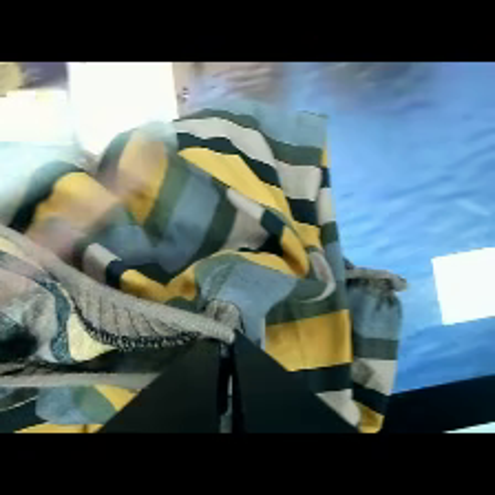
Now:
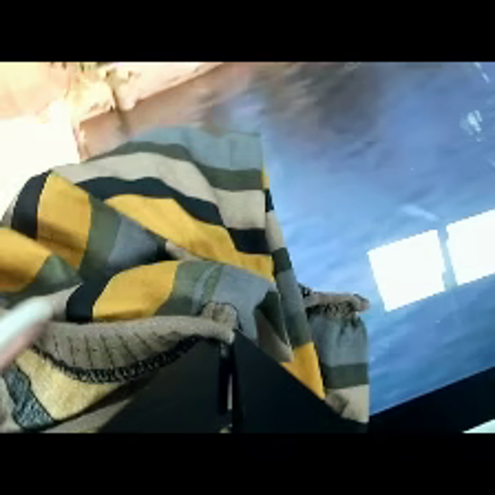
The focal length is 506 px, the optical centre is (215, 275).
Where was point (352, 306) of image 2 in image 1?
[391, 284]
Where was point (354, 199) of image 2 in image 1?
[411, 187]
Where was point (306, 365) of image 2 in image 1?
[338, 330]
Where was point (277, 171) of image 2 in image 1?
[340, 150]
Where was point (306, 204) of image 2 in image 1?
[363, 185]
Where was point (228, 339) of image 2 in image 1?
moved
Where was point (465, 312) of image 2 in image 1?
out of view
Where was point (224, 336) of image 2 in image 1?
moved
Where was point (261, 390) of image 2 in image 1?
on the gripper
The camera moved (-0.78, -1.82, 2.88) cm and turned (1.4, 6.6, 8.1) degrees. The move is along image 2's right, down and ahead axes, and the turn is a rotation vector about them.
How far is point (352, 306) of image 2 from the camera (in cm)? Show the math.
In image 1: (391, 284)
Lens distortion: small
With the camera's turn undone = (391, 284) rotated by (-1.4, -6.6, -8.1) degrees = (328, 276)
Disparity in y = 276 - 306 = -30 px
Pixels from centre = 276 - 275 = 1 px
Depth = (focal length * move down - pixels from centre * move ahead) / disparity = (506 * (-1.82) - 1 * 2.88) / (-30) = (-920.92 - 2.88) / (-30) = -923.8 / (-30) = 30.8 cm
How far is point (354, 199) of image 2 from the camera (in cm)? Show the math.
In image 1: (411, 187)
Lens distortion: small
With the camera's turn undone = (411, 187) rotated by (-1.4, -6.6, -8.1) degrees = (333, 181)
Disparity in x = 333 - 354 = -21 px
Pixels from centre = 333 - 215 = 118 px
Depth = (focal length * move right - pixels from centre * move ahead) / disparity = (506 * (-0.78) - 118 * 2.88) / (-21) = (-394.68 - 339.84) / (-21) = -734.52 / (-21) = 35.0 cm
